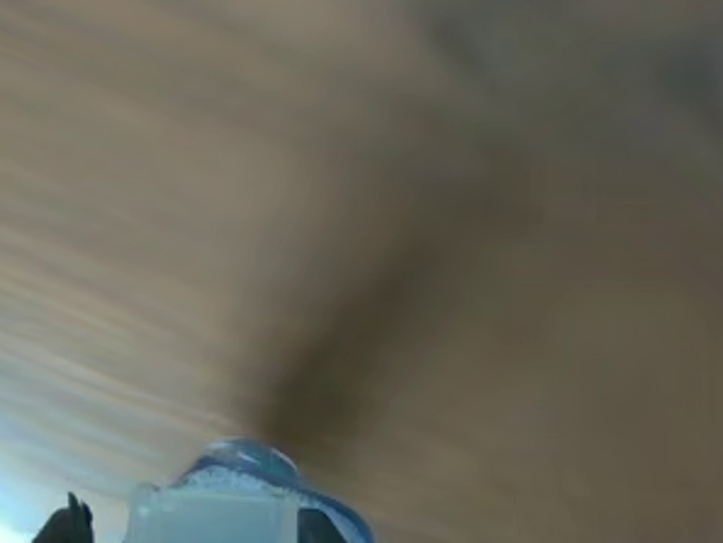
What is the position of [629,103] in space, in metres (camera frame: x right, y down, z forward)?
(0.100, -0.065, 0.333)

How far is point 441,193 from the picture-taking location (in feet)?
1.041

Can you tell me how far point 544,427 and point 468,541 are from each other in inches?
2.02

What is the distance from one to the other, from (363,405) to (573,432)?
0.079 meters

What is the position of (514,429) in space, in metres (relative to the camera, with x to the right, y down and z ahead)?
(0.055, 0.060, 0.314)

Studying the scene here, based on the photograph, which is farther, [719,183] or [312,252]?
[719,183]

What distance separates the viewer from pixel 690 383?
1.073 feet

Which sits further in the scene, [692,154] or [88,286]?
[692,154]

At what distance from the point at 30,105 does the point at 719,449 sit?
29.3 cm

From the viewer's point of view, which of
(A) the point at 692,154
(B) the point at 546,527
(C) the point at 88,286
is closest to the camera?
(C) the point at 88,286

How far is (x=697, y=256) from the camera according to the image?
33.2cm

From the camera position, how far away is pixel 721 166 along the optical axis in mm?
337

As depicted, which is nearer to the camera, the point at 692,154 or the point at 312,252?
the point at 312,252

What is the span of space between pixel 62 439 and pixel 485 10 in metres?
0.234

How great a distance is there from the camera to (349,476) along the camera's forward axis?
0.302 m

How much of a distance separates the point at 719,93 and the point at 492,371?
139 millimetres

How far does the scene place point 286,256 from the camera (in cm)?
30.5

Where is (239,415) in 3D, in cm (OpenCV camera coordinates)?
(-4.7, 5.5, 29.7)

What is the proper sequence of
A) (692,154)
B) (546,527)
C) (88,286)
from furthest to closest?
1. (692,154)
2. (546,527)
3. (88,286)

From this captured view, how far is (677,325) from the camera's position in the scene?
32.8cm

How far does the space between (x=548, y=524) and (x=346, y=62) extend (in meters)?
0.192

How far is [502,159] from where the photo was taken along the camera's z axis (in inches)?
12.70

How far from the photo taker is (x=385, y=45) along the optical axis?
31.9 cm
